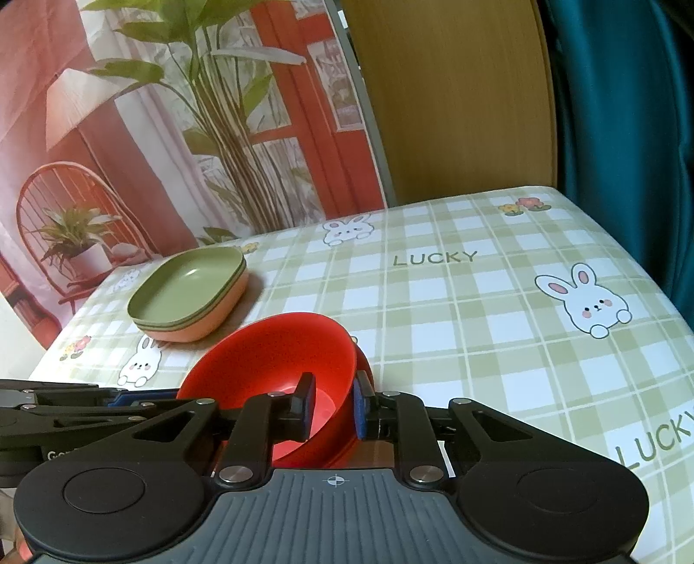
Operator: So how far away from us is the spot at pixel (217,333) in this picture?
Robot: Somewhere near 346 mm.
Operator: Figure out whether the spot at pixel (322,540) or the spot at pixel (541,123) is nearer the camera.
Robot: Looks like the spot at pixel (322,540).
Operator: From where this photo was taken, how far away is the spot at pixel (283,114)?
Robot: Estimated at 432 mm.
